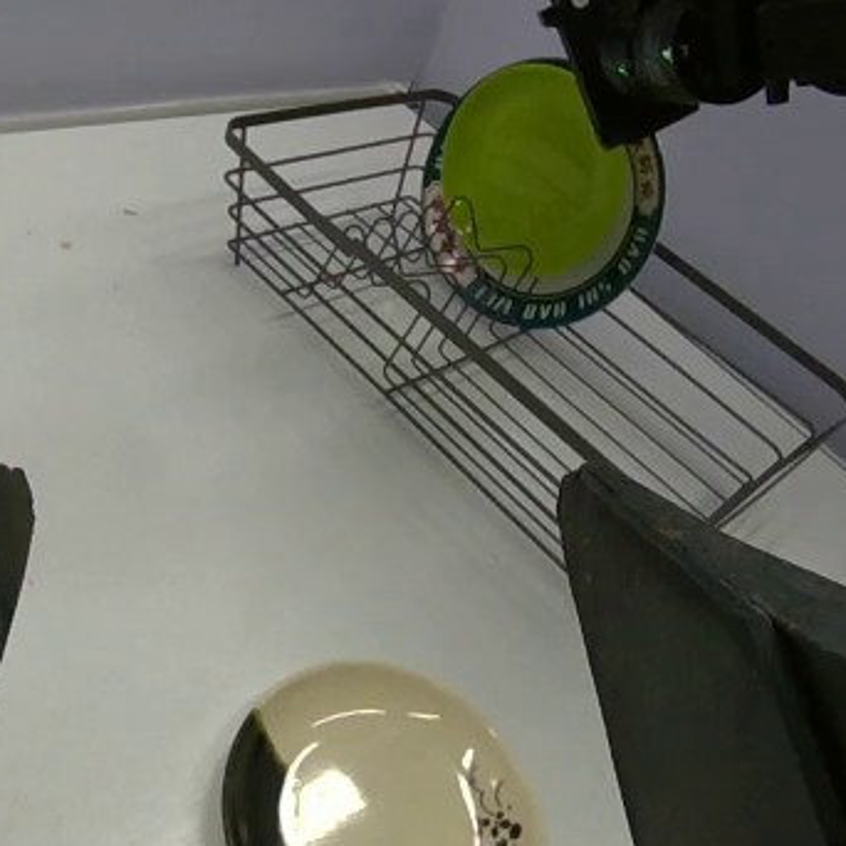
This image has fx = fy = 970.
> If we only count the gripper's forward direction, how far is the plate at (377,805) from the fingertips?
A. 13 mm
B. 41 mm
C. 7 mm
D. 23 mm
B
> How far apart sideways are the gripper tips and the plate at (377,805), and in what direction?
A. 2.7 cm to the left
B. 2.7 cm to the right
B
